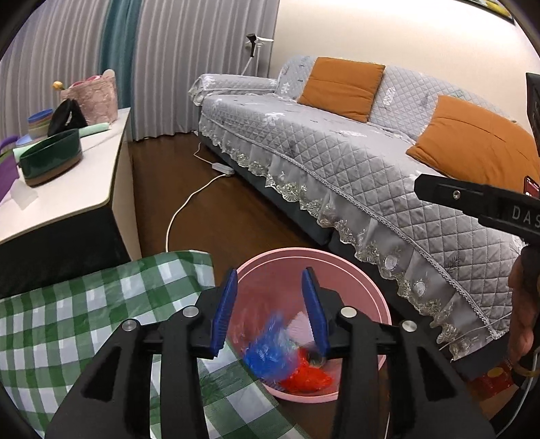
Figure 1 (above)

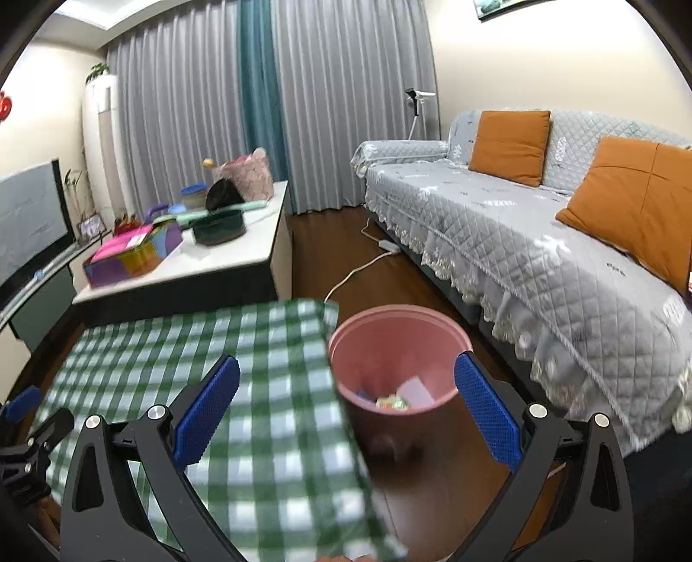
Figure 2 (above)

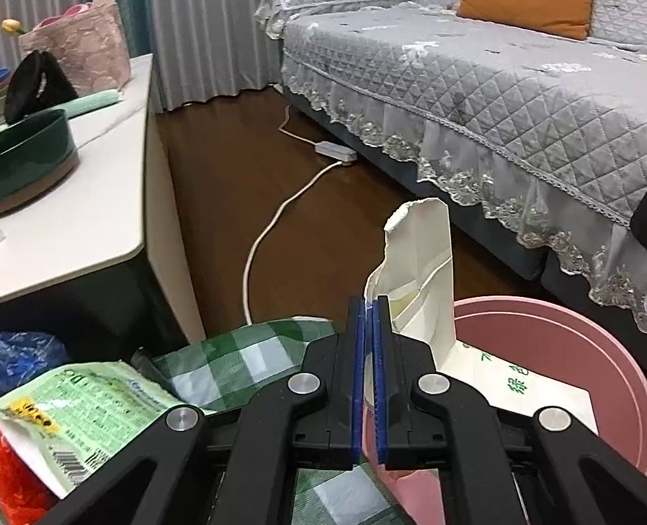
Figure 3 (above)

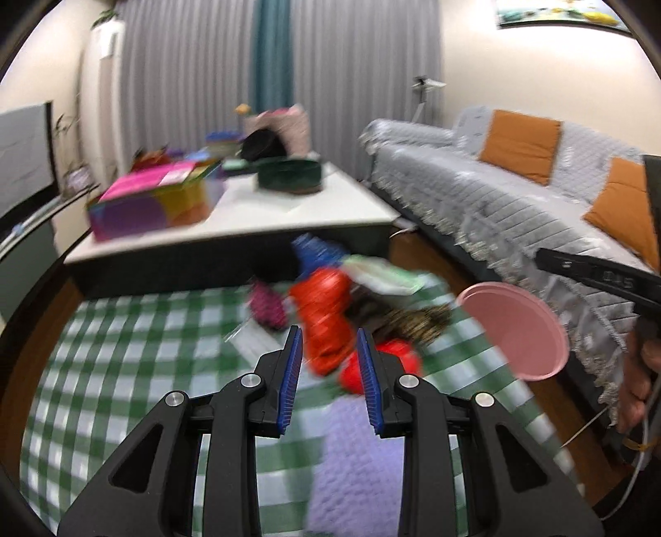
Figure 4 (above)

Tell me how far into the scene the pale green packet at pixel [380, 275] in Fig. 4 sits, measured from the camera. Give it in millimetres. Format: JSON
{"value_mm": 284}
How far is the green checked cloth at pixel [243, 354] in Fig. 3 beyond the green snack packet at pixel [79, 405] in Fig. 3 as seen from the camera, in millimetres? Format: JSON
{"value_mm": 105}
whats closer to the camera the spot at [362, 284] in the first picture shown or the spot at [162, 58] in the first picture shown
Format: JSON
{"value": "spot at [362, 284] in the first picture shown"}
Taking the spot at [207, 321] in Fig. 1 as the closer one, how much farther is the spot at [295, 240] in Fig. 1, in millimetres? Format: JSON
{"value_mm": 717}
